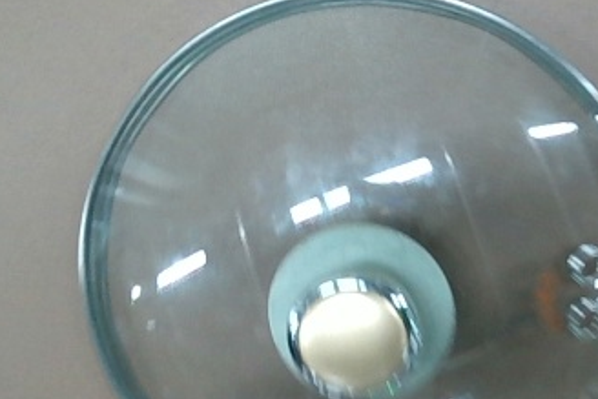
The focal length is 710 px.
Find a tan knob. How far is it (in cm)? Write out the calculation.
Pixel: (352, 339)
Opposite edges: (298, 347), (407, 336)
Size in the image = sqrt((407 - 298)^2 + (347 - 336)^2) = 110 px
Real size: about 3.8 cm
Depth = focal length * real size / size in the image = 710 * 3.8 / 110 = 24.5 cm
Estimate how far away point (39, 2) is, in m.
0.27
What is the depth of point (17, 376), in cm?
31.3
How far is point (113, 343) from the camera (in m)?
0.30
